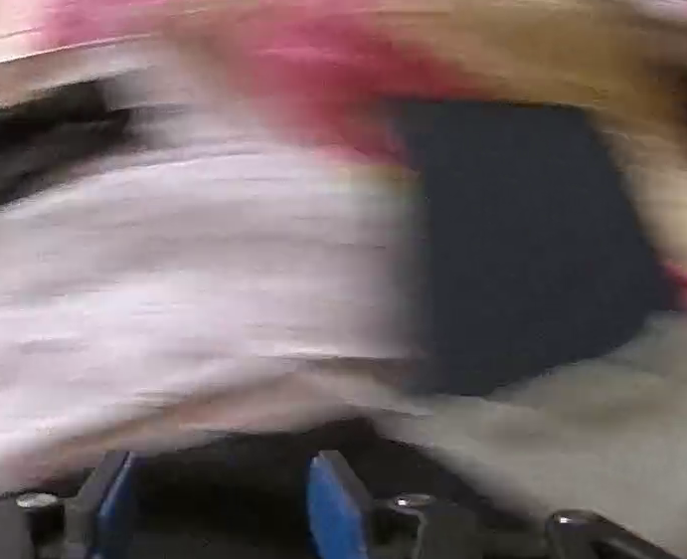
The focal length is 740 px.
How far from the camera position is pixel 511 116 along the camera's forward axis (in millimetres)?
444

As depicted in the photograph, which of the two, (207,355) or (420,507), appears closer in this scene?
(420,507)

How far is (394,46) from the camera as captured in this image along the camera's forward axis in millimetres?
478

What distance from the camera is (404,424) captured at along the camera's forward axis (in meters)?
0.274

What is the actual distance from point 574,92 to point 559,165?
0.327ft

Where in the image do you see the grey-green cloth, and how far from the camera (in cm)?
(676, 461), 22.7 cm

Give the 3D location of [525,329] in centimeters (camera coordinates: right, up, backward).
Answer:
(8.0, -2.1, -31.7)

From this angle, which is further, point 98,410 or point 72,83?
point 72,83

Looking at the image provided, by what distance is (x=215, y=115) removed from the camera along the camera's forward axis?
468 mm

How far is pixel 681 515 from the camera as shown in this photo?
0.690 feet

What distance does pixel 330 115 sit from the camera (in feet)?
1.524

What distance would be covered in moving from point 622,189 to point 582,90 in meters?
0.119

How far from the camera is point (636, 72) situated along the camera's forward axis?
0.498 metres

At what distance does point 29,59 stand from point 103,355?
339mm

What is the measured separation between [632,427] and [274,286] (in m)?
0.171

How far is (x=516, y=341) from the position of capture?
1.022 ft

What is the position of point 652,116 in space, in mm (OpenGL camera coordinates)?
(214, 109, -465)

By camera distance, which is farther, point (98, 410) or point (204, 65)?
point (204, 65)
